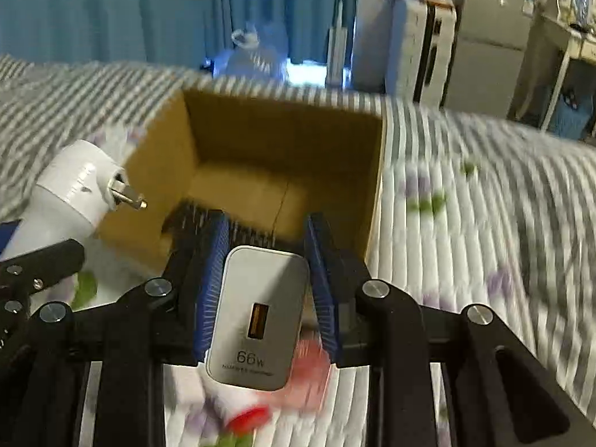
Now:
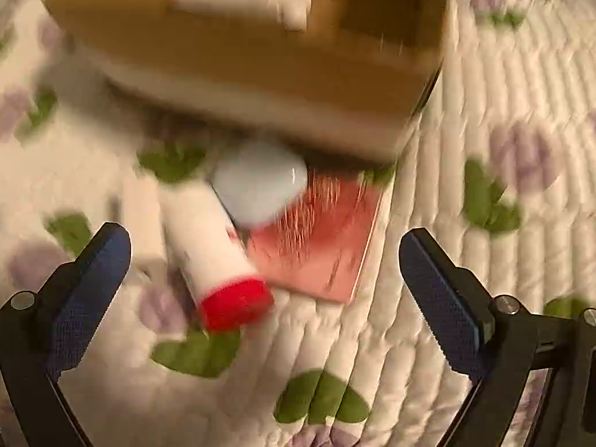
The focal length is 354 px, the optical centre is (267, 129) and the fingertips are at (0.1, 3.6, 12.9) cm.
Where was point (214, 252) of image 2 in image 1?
[234, 393]
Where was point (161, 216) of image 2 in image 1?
[197, 374]
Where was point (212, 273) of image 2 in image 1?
[234, 404]
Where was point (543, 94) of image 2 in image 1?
[452, 267]
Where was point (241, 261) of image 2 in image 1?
[251, 397]
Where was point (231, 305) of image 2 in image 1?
[248, 420]
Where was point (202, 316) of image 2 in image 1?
[228, 428]
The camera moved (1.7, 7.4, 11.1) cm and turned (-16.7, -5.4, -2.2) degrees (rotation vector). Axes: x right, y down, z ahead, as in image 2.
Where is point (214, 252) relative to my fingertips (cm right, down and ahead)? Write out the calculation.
Match in image 1: (234, 393)
Lens distortion: too large to triangulate
Depth ≈ 15.8 cm
Right of the camera ≈ -2.5 cm
Down from the camera ≈ 5.8 cm
From the fingertips = (right, down, depth) − fingertips = (-2.5, 5.8, 15.8) − (0.1, 3.6, 12.9) = (-2.6, 2.2, 2.9) cm
Between the fingers? no
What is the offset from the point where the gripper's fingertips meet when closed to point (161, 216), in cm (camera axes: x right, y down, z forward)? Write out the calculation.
Match in image 1: (197, 374)
Lens distortion: too large to triangulate
Depth ≈ 17.2 cm
Right of the camera ≈ -5.5 cm
Down from the camera ≈ 4.4 cm
From the fingertips = (right, down, depth) − fingertips = (-5.5, 4.4, 17.2) − (0.1, 3.6, 12.9) = (-5.6, 0.8, 4.3) cm
Between the fingers? no
